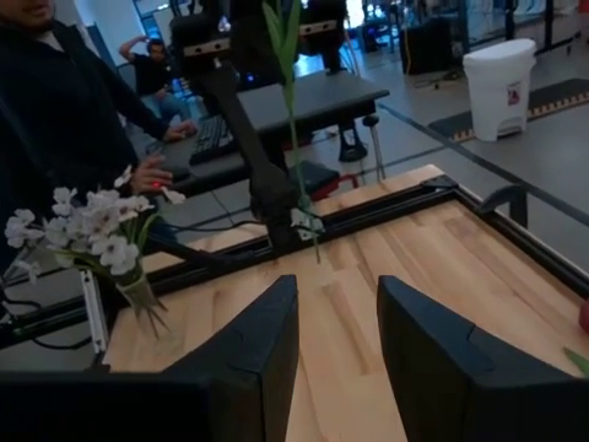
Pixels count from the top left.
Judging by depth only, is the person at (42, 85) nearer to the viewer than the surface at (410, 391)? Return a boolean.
False
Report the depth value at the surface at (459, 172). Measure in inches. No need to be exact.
104
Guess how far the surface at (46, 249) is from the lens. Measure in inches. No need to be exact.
20
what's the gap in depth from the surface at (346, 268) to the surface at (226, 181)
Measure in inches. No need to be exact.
17
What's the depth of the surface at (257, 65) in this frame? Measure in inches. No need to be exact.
16
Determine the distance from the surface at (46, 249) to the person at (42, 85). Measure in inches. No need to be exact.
26
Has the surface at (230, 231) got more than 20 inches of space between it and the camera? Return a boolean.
True
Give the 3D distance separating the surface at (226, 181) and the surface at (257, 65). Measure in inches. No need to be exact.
30
